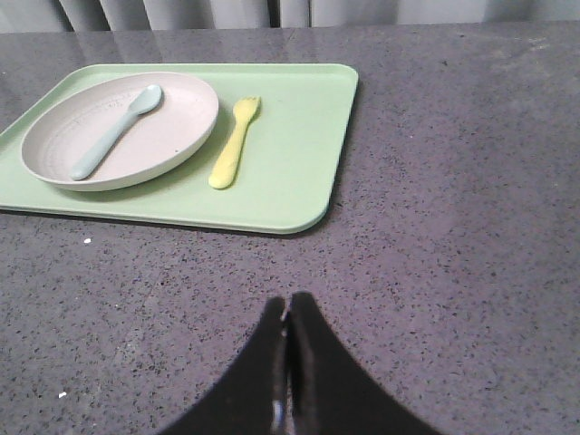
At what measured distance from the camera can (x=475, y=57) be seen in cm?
52.2

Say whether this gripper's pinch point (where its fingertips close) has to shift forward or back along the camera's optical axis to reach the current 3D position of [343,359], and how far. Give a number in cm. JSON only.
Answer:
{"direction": "back", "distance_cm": 3.5}

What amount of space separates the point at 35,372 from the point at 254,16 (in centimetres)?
54.8

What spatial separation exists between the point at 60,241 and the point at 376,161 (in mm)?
281

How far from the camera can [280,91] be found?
20.18 inches

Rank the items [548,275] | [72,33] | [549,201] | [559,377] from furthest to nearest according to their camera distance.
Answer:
1. [72,33]
2. [549,201]
3. [548,275]
4. [559,377]

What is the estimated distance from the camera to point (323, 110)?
473mm

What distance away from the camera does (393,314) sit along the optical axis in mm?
291

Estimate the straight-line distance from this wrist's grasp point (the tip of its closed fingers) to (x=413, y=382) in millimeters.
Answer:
172

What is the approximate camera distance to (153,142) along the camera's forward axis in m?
0.457

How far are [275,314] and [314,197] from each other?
278 mm

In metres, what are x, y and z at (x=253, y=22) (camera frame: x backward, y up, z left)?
(-0.666, 0.274, 0.050)

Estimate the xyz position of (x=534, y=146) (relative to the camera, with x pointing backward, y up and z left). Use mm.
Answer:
(-395, 53, -217)

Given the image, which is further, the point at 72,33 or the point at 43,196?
the point at 72,33

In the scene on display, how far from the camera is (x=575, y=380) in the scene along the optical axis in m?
0.248

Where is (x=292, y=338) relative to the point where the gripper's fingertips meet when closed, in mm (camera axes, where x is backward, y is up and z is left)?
(26, 5, 2)

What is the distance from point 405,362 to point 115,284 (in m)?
0.213

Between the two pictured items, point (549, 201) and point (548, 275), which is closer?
point (548, 275)

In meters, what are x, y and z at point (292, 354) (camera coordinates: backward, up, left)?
(-0.089, -0.029, -0.001)

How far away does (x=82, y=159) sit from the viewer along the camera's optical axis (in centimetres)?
43.6

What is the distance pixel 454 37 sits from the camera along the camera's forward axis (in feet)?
1.853

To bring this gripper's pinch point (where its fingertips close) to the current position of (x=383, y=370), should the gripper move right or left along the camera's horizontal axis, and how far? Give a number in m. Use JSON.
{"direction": "right", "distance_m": 0.054}

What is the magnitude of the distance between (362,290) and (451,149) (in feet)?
0.579

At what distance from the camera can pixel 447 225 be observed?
0.340m

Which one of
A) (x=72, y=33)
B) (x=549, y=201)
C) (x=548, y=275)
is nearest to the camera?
(x=548, y=275)

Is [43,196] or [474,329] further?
[43,196]

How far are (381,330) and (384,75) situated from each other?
0.331 meters
